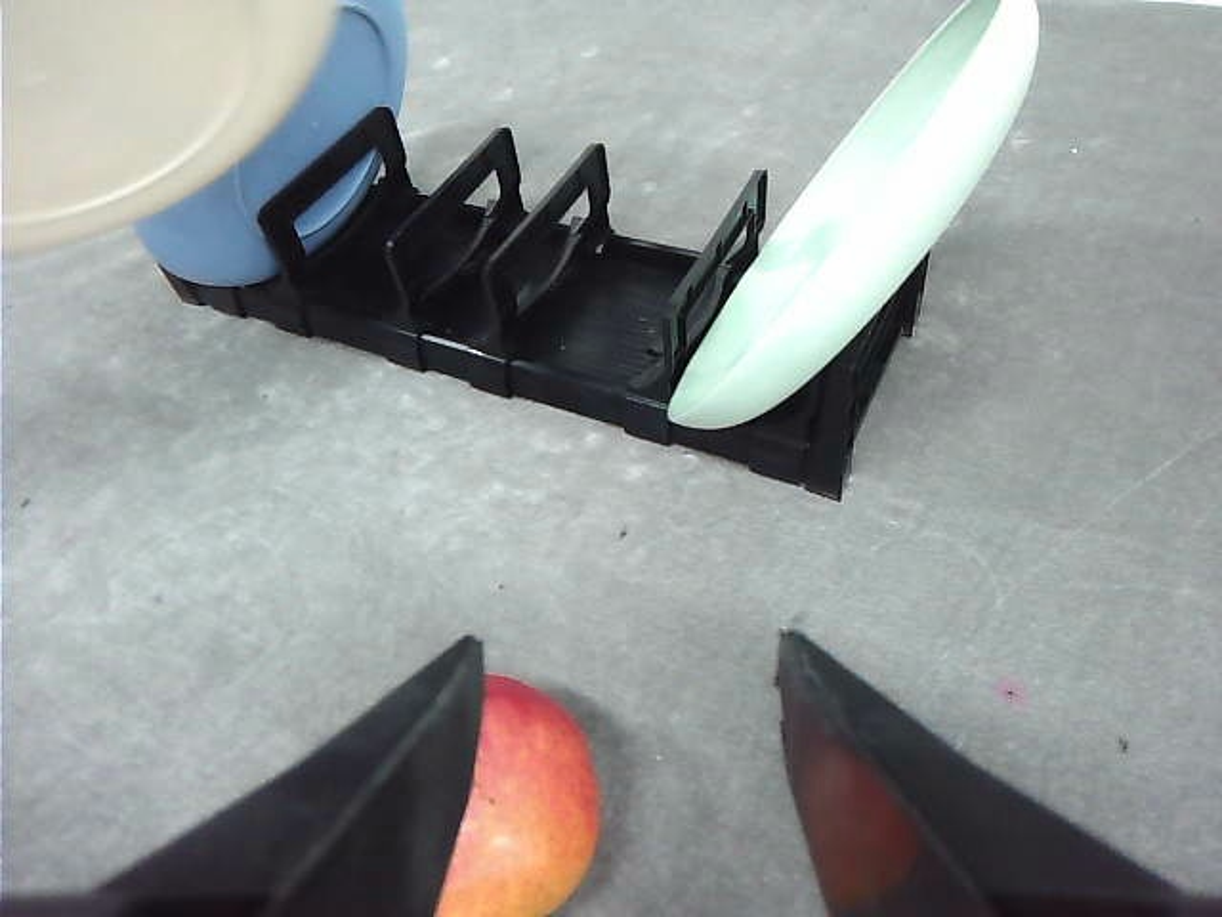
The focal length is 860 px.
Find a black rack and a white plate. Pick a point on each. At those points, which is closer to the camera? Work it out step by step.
Black rack: pixel (575, 316), depth ≈ 44.5 cm
White plate: pixel (138, 100), depth ≈ 31.1 cm
Depths: 31.1 < 44.5
Closer: white plate
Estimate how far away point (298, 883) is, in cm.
6.9
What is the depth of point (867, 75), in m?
0.566
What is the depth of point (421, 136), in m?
0.590
